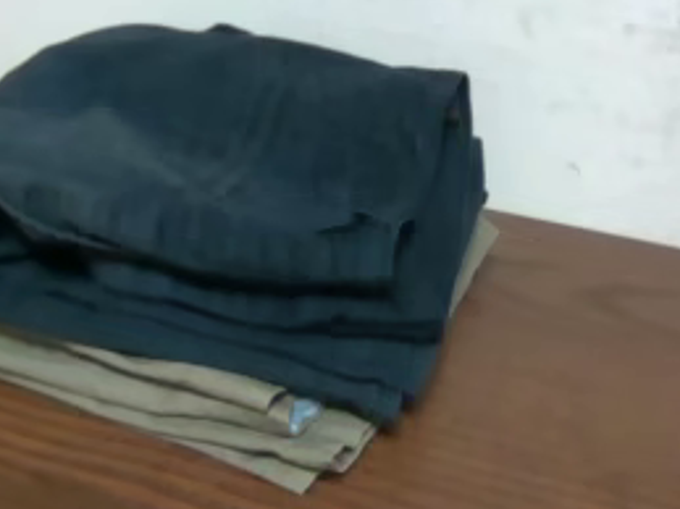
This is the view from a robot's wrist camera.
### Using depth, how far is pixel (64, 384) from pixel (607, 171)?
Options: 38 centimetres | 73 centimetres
38 centimetres

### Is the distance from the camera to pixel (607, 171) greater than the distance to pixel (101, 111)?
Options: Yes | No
Yes

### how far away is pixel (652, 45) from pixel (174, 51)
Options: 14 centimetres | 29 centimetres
29 centimetres

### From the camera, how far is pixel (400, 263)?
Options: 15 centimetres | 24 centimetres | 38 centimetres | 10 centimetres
38 centimetres

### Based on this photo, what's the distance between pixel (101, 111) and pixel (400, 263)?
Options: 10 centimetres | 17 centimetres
17 centimetres

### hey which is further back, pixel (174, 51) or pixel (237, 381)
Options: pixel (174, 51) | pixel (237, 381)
pixel (174, 51)

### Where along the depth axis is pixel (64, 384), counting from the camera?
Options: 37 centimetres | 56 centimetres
37 centimetres

